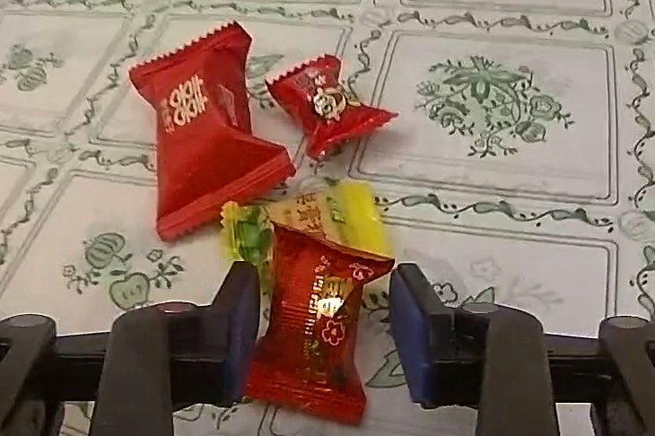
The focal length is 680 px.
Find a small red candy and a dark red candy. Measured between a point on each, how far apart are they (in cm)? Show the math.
Small red candy: pixel (328, 105), depth ≈ 21.1 cm
Dark red candy: pixel (319, 329), depth ≈ 15.7 cm
Offset in the image plane ≈ 5.5 cm
Depth offset = 21.1 − 15.7 = 5.4 cm
Straight-line distance = √(offset in the image plane² + depth offset²) = √(5.5² + 5.4²) = 7.7 cm
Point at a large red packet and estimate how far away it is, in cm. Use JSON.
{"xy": [209, 143], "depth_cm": 20.0}
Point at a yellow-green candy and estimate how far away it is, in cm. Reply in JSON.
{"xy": [315, 217], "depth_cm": 18.3}
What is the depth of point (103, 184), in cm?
22.4
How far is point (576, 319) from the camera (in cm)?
16.1
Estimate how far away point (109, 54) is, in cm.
27.7
